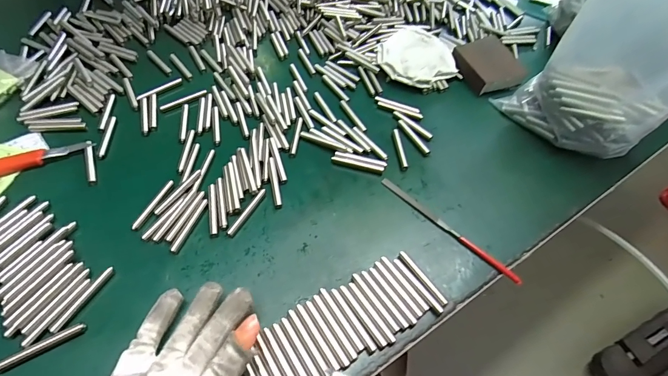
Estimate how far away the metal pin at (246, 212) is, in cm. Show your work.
Edges: (266, 189), (228, 236)
Real span ~ 5.8 cm
Span in pixels = sqrt((266 - 228)**2 + (236 - 189)**2) = 60 px
Focal length ~ 350 px
Distance from the camera = focal length * real span / span in pixels = 350 * 5.8 / 60 = 33.8 cm
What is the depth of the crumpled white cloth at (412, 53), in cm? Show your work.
Edges: (376, 60), (455, 60)
Real span ~ 10.8 cm
Span in pixels = 455 - 376 = 79 px
Distance from the camera = focal length * real span / span in pixels = 350 * 10.8 / 79 = 47.8 cm
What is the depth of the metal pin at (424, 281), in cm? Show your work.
Edges: (399, 252), (446, 304)
Real span ~ 6.3 cm
Span in pixels = sqrt((446 - 399)**2 + (304 - 252)**2) = 70 px
Distance from the camera = focal length * real span / span in pixels = 350 * 6.3 / 70 = 31.5 cm
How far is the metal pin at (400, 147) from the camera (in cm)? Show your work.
Edges: (394, 128), (405, 170)
Real span ~ 4.9 cm
Span in pixels = sqrt((405 - 394)**2 + (170 - 128)**2) = 43 px
Distance from the camera = focal length * real span / span in pixels = 350 * 4.9 / 43 = 39.9 cm
